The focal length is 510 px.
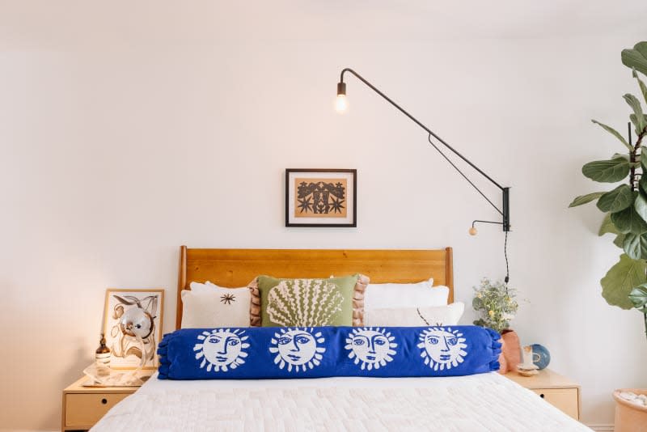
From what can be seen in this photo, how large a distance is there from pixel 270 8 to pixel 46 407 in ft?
8.35

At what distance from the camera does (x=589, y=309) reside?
3.01 meters

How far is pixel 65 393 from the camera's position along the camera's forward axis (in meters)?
2.45

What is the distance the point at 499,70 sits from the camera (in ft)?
10.1

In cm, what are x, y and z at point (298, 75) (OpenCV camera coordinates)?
(-15, -84, 304)

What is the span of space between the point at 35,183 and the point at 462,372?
2.55m

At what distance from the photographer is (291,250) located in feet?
9.75

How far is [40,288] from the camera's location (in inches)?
115

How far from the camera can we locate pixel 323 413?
1.67m

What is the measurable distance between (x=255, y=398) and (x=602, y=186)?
2.40 metres

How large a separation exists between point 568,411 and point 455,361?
0.81 metres

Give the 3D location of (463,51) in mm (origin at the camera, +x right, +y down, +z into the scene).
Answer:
(842, -994, 3074)

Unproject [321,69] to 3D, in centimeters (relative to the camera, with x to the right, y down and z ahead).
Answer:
(-1, -88, 304)

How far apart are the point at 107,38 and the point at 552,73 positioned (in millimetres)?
2642

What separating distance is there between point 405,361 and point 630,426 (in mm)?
1359

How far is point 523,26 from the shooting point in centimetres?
288

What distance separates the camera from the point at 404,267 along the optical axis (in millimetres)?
2982

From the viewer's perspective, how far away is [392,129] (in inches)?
120
